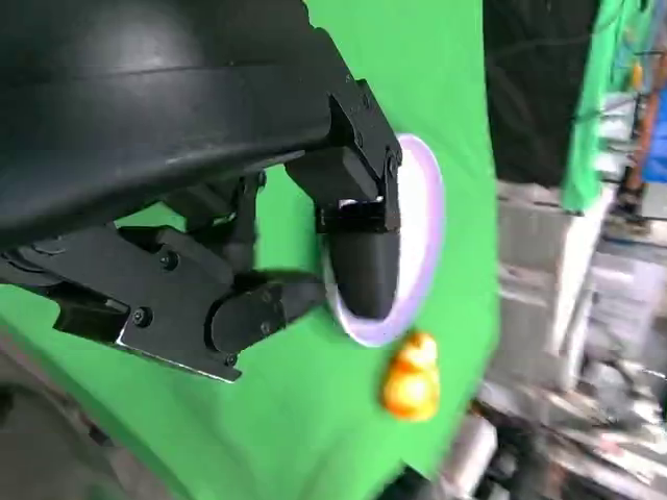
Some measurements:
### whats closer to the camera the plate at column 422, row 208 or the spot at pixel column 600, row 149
It looks like the plate at column 422, row 208 is nearer.

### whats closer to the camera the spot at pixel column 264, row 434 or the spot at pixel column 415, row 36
It looks like the spot at pixel column 264, row 434 is nearer.

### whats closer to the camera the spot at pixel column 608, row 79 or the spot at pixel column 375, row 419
It looks like the spot at pixel column 375, row 419 is nearer.

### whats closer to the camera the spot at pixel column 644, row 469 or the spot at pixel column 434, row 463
It looks like the spot at pixel column 434, row 463 is nearer.

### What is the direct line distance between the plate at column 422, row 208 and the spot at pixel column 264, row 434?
275 mm or so.

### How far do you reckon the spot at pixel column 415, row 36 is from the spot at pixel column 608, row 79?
Roughly 749 mm.

